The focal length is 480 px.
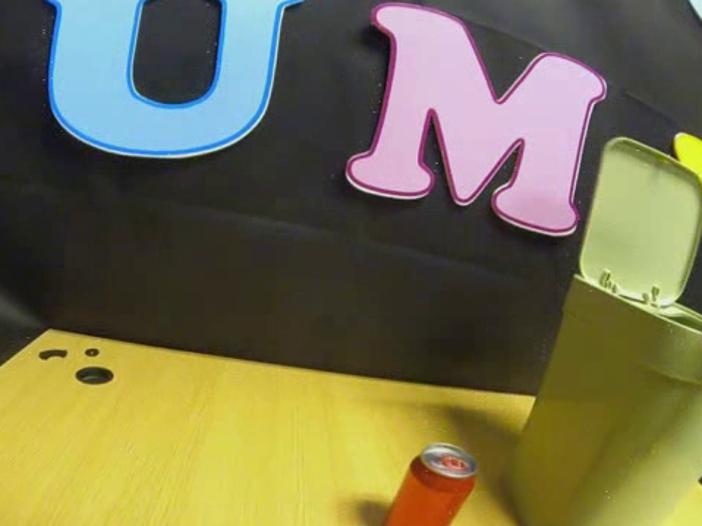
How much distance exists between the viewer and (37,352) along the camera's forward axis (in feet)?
1.914

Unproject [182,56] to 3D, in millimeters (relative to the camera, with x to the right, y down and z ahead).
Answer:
(-187, -309, 523)

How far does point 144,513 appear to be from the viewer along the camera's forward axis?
333 millimetres

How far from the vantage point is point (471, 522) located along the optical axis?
0.430m

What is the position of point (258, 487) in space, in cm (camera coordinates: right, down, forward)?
(-8.4, 25.7, 41.9)

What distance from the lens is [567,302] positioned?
49.1 centimetres

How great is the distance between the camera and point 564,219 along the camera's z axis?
0.655 m

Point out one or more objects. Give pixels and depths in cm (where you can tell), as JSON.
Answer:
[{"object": "worktop", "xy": [220, 459], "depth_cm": 45.0}, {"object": "bin", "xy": [630, 430]}, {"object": "can", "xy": [428, 500], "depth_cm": 34.9}]

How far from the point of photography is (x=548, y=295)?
69.7 cm

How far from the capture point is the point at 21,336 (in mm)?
618

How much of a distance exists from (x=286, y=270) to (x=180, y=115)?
277 millimetres

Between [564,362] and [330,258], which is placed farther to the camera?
[330,258]

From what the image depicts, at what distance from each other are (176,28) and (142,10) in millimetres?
56

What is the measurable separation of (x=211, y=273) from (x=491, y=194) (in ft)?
1.358

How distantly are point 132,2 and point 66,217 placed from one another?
0.361 metres

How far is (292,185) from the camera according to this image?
60.4 centimetres

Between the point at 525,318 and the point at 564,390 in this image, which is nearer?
the point at 564,390

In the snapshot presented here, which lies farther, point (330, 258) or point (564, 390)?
point (330, 258)
